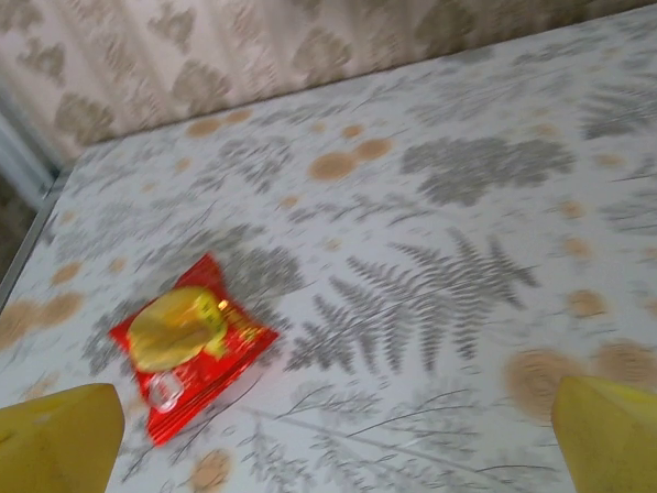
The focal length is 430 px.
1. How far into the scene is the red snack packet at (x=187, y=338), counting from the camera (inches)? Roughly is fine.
10 in.
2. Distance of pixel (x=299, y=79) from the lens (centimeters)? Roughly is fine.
49 cm.
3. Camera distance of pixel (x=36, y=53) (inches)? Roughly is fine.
17 in.
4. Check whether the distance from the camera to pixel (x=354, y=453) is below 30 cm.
Yes.
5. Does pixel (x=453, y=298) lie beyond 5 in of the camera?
Yes.
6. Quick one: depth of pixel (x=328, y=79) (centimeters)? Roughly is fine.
50 cm.
